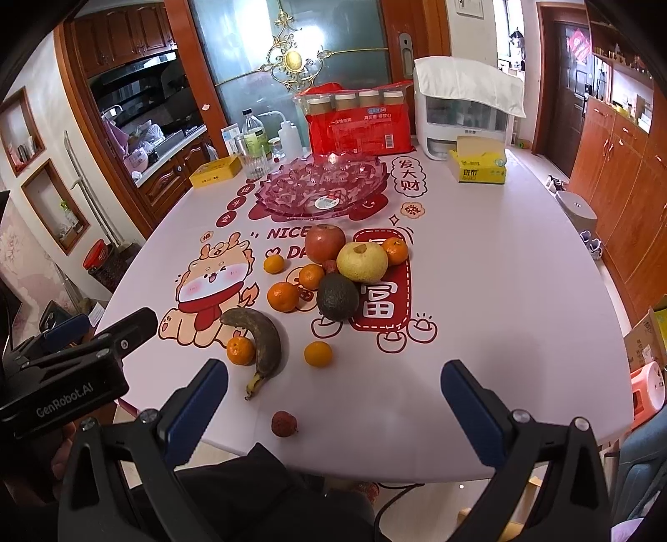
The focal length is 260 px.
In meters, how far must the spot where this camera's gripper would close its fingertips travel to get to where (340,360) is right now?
0.200

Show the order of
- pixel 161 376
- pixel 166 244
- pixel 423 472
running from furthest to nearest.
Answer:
pixel 166 244, pixel 161 376, pixel 423 472

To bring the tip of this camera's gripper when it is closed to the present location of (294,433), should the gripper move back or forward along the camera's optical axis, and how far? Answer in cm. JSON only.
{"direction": "forward", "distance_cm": 14.0}

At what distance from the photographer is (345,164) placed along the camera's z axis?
561 millimetres

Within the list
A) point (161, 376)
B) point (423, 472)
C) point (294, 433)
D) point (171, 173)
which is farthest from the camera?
point (171, 173)

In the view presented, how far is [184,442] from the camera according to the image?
67 mm

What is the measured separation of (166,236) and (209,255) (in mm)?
246

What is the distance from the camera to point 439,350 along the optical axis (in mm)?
305

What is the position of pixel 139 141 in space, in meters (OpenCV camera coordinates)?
(-1.362, -1.019, 1.165)

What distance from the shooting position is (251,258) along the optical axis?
0.470 metres

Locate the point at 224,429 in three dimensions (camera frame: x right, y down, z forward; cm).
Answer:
(-14.7, 18.9, 27.9)

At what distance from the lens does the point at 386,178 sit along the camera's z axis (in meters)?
0.448

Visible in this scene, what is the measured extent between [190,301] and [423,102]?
2.276 ft

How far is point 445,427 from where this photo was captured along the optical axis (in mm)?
244

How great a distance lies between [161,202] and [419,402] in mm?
1778

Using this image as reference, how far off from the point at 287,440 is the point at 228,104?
100.8cm

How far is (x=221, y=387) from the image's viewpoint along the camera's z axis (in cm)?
10.1

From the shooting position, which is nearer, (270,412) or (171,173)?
(270,412)

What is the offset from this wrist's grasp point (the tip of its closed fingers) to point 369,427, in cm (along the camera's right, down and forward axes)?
(4.0, 12.6, 13.3)

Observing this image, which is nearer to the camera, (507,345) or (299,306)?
(507,345)

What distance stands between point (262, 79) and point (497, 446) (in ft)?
3.233

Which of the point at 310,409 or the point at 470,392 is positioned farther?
the point at 310,409

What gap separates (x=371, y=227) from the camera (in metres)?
0.469

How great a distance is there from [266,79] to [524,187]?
856mm

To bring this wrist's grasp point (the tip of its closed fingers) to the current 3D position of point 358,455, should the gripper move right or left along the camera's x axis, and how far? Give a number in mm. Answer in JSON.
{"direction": "right", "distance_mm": 26}

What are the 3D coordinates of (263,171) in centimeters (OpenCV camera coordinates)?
(-21.4, -35.0, 69.6)

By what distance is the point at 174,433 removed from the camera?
62 mm
